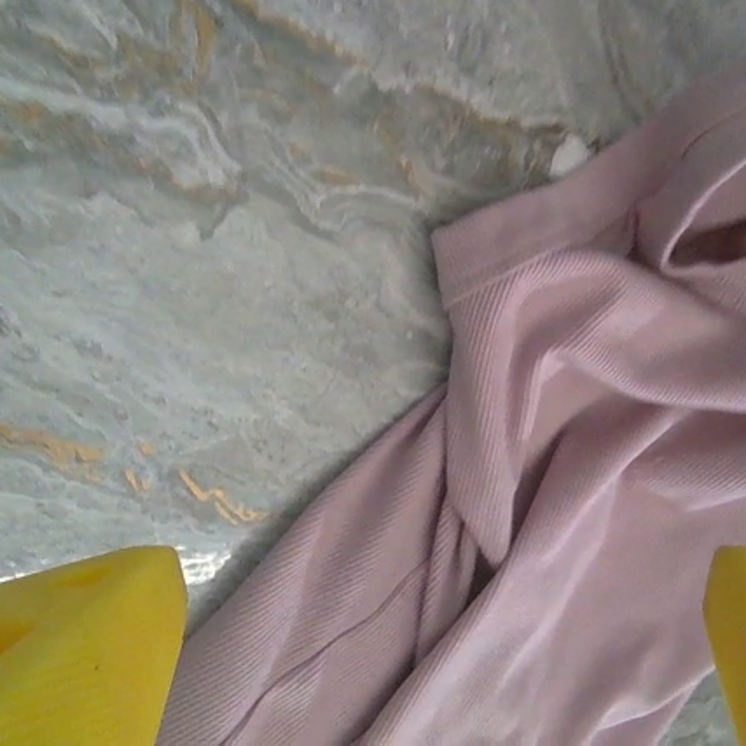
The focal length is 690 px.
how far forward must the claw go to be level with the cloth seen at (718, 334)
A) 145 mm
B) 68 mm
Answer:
A
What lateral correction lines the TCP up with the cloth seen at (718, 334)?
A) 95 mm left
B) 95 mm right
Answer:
B
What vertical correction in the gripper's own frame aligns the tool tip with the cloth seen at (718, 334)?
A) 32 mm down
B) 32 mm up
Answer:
A
